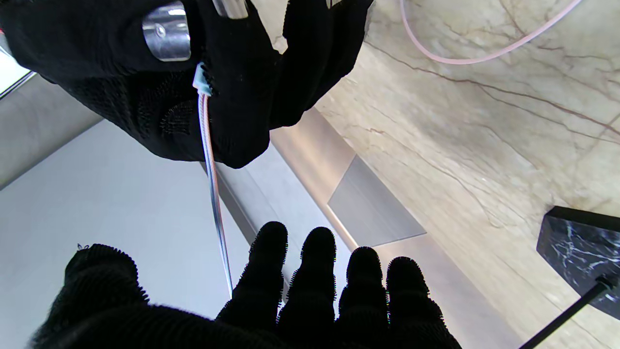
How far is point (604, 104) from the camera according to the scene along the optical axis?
0.120 metres

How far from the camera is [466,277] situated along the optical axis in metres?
0.462

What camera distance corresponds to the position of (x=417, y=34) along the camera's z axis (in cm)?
19.5

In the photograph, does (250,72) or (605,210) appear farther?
(605,210)

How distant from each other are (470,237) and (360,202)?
0.246 m

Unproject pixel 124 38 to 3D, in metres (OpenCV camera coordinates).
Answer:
(-0.052, -0.043, 0.077)

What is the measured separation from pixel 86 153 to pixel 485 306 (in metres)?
1.012

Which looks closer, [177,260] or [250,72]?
[250,72]

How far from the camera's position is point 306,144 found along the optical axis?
0.625 meters

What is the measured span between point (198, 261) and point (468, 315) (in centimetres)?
54.2

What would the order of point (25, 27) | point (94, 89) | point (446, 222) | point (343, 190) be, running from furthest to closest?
point (343, 190) > point (446, 222) > point (94, 89) > point (25, 27)

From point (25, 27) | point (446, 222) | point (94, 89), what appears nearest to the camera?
point (25, 27)

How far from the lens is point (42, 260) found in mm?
658

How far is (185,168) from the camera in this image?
0.668 m

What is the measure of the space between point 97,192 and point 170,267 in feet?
1.008

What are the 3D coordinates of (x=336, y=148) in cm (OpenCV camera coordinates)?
(7.7, -8.0, 60.4)

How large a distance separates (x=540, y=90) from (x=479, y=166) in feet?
0.317

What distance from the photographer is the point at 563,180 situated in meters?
0.165

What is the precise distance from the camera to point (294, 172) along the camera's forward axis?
2.014 feet

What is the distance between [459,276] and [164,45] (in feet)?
1.794

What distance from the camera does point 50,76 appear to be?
95mm

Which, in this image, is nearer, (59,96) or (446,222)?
(446,222)

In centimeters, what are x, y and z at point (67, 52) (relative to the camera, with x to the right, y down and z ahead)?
(-7.5, -4.2, 8.3)
